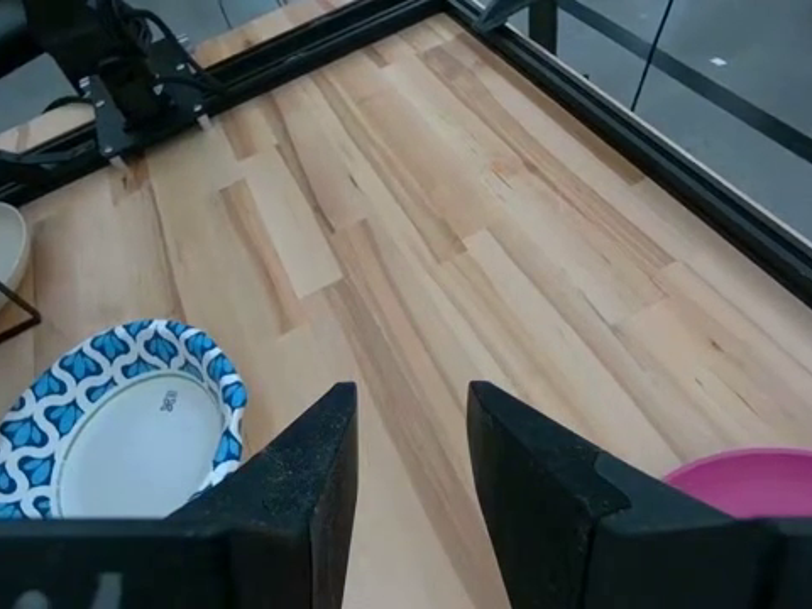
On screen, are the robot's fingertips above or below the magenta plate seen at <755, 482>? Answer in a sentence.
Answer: In the image, the robot's fingertips are above the magenta plate seen at <755, 482>.
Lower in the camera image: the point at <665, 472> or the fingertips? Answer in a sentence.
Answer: In the camera image, the point at <665, 472> appears lower than the fingertips.
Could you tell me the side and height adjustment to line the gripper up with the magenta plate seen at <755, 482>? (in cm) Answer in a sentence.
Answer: Adjust 19.3 cm right and 13.0 cm down.
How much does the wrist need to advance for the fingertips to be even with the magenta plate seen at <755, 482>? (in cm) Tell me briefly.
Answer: Looks like 13.9 cm.
